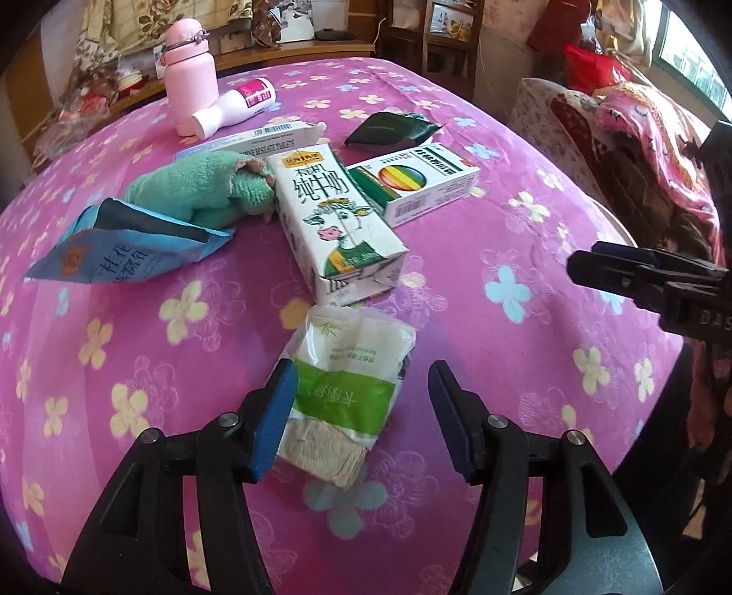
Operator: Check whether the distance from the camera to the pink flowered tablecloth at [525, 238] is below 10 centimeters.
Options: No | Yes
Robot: No
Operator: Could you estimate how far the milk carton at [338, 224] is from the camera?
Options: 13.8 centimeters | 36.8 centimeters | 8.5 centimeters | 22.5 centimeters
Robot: 13.8 centimeters
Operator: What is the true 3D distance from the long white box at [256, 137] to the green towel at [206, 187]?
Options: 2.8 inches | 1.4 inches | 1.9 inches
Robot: 2.8 inches
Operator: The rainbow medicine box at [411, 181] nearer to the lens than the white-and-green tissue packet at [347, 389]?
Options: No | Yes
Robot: No
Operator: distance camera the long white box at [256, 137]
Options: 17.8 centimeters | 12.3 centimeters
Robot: 17.8 centimeters
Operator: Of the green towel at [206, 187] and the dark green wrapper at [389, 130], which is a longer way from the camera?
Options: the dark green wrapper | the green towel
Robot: the dark green wrapper
